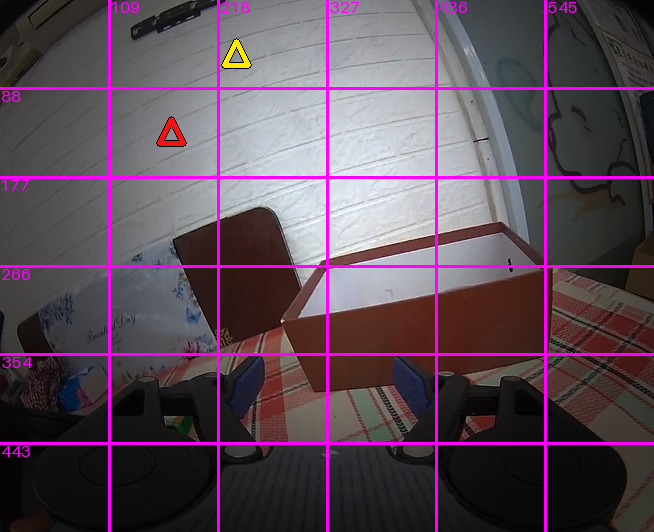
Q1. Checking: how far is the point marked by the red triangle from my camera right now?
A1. 0.495 metres.

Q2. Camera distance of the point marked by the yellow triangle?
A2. 0.473 metres.

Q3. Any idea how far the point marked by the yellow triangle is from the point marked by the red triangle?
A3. 0.215 metres.

